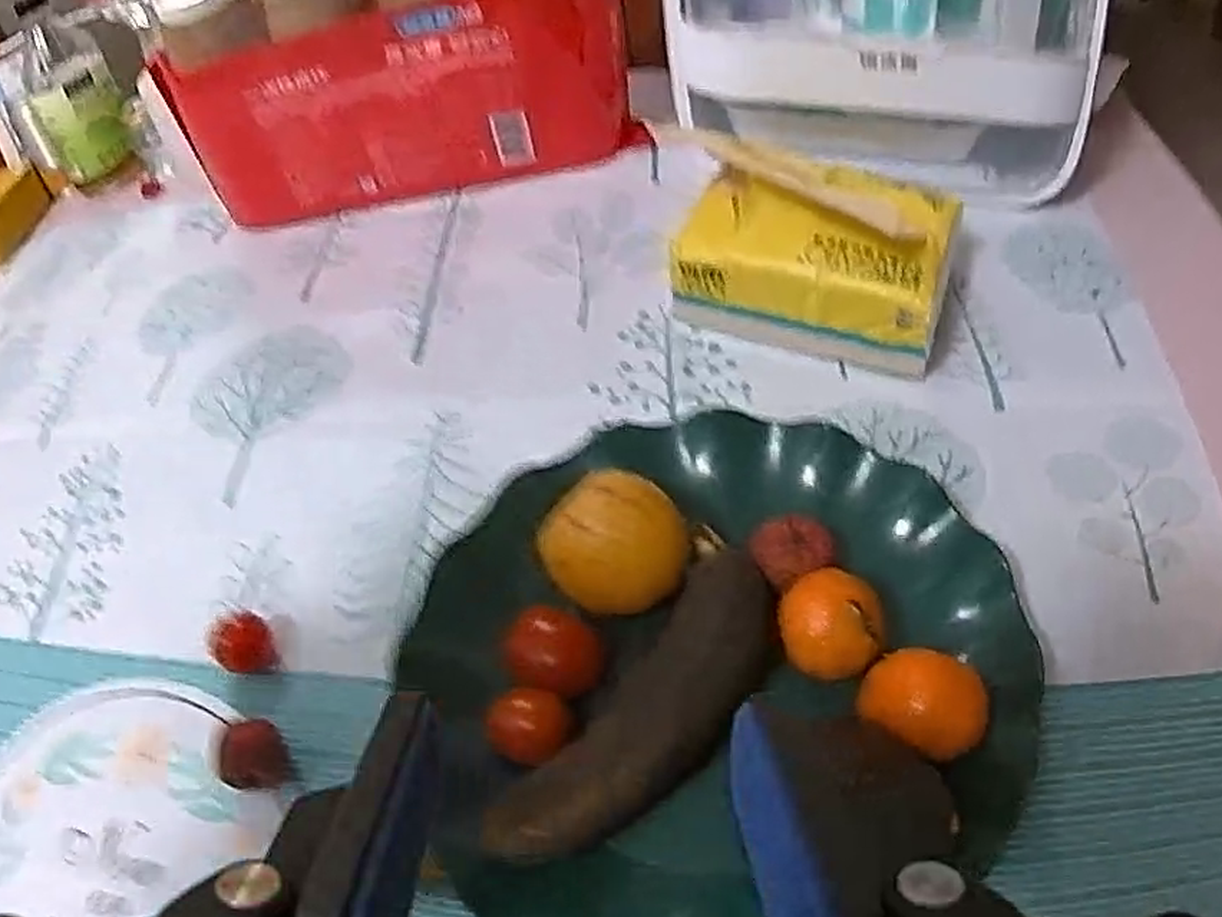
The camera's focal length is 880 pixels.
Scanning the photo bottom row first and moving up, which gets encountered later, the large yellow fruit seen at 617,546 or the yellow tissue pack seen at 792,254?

The yellow tissue pack.

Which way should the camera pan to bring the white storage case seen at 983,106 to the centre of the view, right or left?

Right.

